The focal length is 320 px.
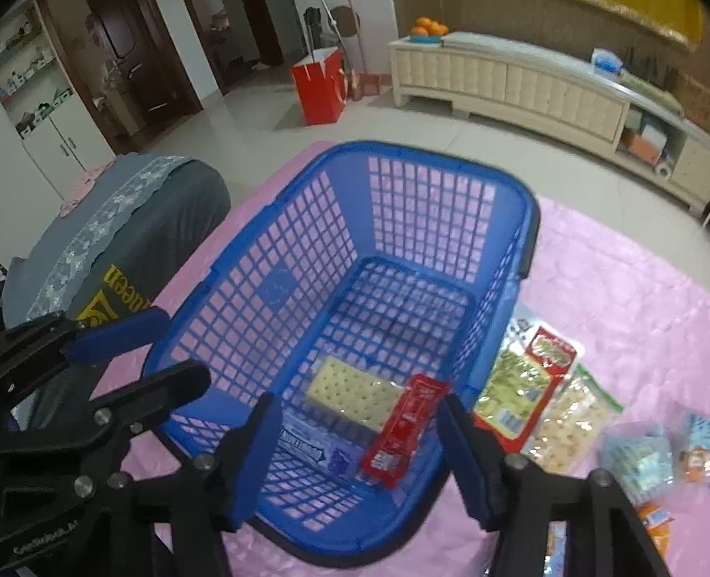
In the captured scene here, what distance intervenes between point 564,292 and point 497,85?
4.343 feet

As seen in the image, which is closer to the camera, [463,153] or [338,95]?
[463,153]

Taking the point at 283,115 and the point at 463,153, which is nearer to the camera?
the point at 463,153

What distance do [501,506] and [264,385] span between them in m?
0.241

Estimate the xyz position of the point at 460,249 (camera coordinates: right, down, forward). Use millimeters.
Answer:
(96, -37, 276)

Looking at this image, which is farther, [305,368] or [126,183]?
[126,183]

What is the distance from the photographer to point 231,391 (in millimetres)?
231

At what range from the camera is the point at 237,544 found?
19.1cm

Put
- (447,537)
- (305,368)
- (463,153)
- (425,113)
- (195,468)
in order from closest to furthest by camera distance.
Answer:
(195,468) < (447,537) < (305,368) < (463,153) < (425,113)

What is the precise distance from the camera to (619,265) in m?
0.285

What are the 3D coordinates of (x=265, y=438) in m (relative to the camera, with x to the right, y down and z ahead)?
(-0.030, 0.049, 0.092)

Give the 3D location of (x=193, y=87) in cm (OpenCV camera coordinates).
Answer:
(-138.5, -177.0, 205.9)

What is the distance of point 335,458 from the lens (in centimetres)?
21.3

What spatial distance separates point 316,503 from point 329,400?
0.330 feet

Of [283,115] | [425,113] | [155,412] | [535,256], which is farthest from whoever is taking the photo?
[283,115]

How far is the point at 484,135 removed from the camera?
123.4 centimetres

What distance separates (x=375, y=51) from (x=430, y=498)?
2144 mm

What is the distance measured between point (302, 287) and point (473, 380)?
0.607 feet

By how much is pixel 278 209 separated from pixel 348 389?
15.1 centimetres

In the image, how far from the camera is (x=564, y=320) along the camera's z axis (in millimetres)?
263

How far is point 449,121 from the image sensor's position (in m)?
1.339

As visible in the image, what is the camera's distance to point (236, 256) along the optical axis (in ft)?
0.672

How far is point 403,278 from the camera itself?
32.2 cm
